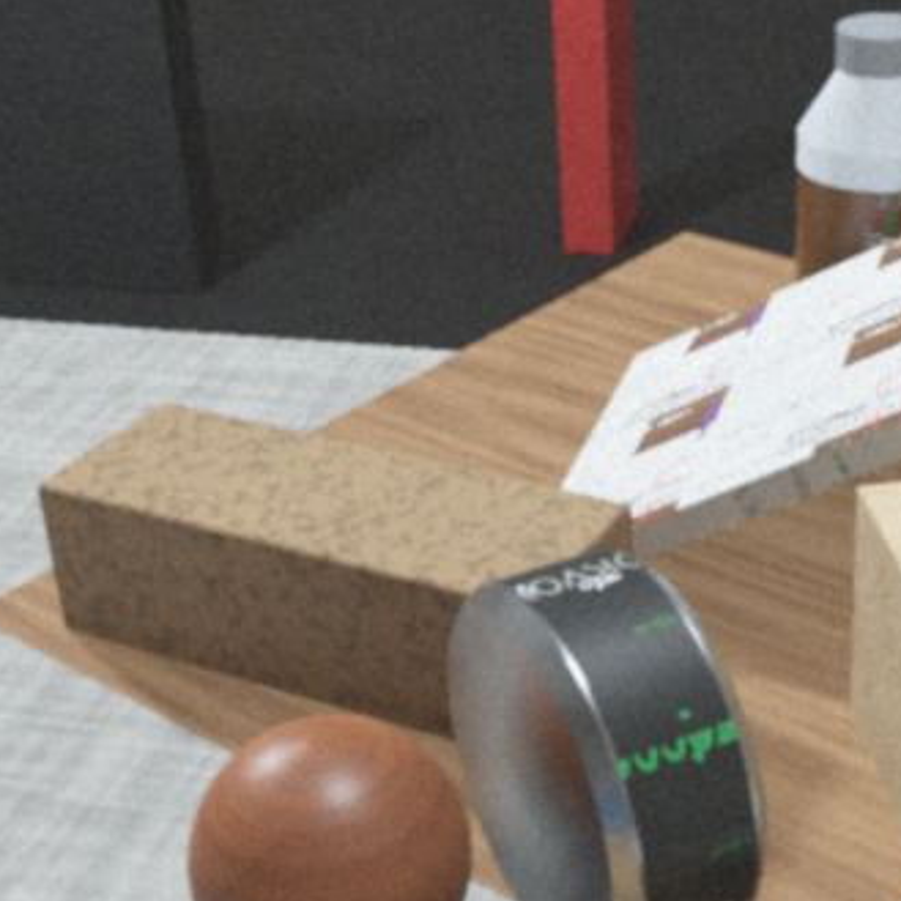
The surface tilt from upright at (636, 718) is 48°.
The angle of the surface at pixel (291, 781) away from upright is 69°.
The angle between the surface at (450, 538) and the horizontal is 0°.
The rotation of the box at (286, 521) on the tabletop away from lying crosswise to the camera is 31°.
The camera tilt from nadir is 62°.
